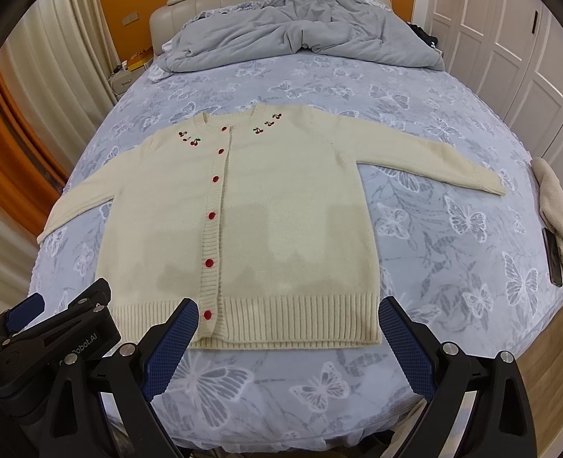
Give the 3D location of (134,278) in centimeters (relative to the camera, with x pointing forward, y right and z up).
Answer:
(33.1, -25.0, -8.2)

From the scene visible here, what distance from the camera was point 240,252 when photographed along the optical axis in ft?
1.106

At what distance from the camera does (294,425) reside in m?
0.221

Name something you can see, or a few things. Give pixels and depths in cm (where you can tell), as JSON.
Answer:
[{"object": "beige cloth", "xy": [559, 218]}, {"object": "rumpled grey duvet", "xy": [297, 26]}, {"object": "bed", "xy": [454, 109], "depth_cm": 57.7}]

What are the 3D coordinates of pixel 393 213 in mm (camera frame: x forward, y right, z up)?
(366, 192, 28)

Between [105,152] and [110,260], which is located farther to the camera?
[105,152]

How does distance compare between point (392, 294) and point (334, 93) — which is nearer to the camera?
point (392, 294)

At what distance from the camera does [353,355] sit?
0.853 feet

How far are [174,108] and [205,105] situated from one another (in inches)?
4.77

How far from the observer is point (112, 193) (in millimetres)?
441

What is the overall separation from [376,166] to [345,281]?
0.814 feet

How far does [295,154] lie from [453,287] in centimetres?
38.2

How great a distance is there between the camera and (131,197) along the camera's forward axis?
0.426 m

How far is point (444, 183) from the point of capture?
0.398 m

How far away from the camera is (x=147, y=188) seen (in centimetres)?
43.4

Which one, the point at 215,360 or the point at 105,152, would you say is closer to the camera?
the point at 215,360

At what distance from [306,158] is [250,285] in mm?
269

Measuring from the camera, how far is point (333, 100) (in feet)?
1.853
